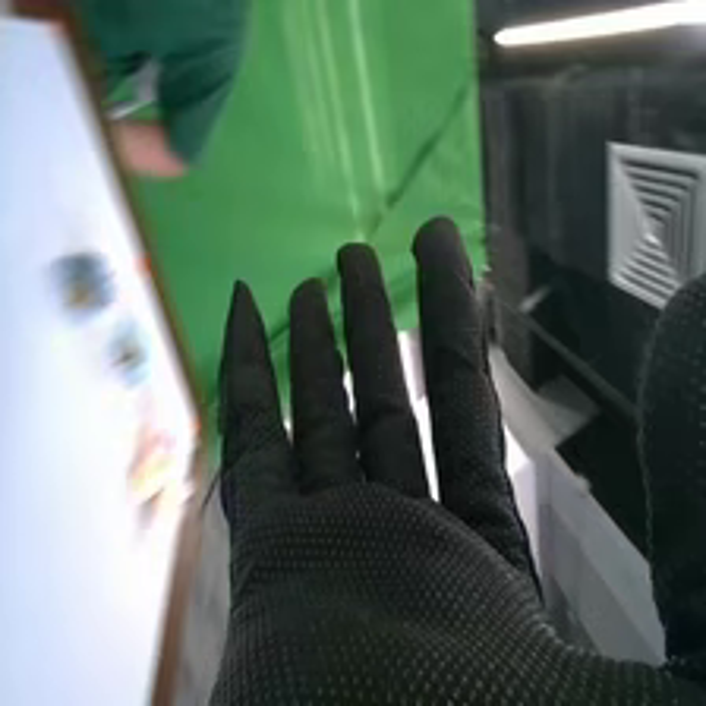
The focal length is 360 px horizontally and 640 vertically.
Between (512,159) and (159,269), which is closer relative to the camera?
(159,269)

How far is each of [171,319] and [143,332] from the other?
3.86 inches

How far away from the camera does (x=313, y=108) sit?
122.8 centimetres

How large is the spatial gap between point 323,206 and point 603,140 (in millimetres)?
1417

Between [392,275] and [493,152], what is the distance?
4.736ft

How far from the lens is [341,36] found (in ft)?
3.926

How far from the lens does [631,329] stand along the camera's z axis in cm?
193.3

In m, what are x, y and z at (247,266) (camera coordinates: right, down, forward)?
(-0.402, -0.174, 1.307)

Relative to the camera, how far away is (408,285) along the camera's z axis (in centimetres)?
145.7

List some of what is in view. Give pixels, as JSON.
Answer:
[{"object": "strip light", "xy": [600, 20]}]

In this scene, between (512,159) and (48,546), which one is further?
(512,159)

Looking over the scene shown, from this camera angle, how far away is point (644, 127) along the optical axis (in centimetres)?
154.0

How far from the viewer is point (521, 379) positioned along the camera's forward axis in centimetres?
288.6

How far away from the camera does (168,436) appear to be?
1.167 feet

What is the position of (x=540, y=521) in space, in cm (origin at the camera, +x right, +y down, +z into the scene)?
(138.4, 72.7, 266.7)

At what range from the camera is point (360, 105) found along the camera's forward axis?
1.266 m

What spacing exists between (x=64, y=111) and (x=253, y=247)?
0.969m

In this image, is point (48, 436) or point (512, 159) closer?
point (48, 436)
